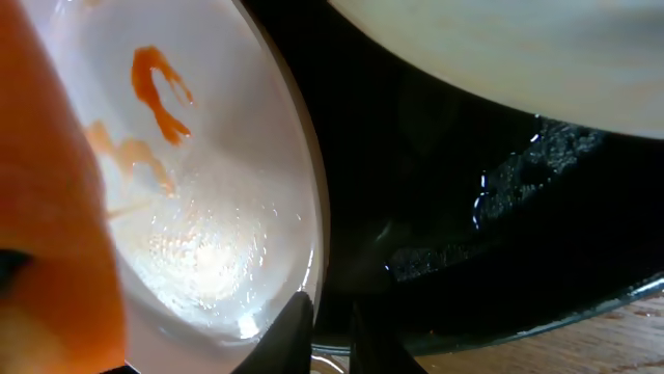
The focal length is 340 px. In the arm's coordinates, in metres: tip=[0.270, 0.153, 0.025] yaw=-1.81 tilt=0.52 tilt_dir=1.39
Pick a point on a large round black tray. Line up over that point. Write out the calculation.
Large round black tray: pixel (468, 208)
Spot straight below the gripper: (371, 252)
Error right in the image: about 0.028 m
Error up in the image: about 0.025 m
Image right, in the arm's axes = (cos(yaw), sin(yaw)) = (cos(-1.81), sin(-1.81)) = (-0.237, -0.972)
Image up, in the arm's axes = (-sin(yaw), cos(yaw)) = (0.972, -0.237)
Move = error right * image right + error up * image up = 0.028 * (-0.237, -0.972) + 0.025 * (0.972, -0.237) = (0.018, -0.033) m
New position = tip + move = (0.270, 0.153) + (0.018, -0.033) = (0.288, 0.120) m
Distance to move = sqrt(0.018^2 + (-0.033)^2) = 0.038 m
Lined up before moving (within 0.02 m)? 0.038 >= 0.02, so no
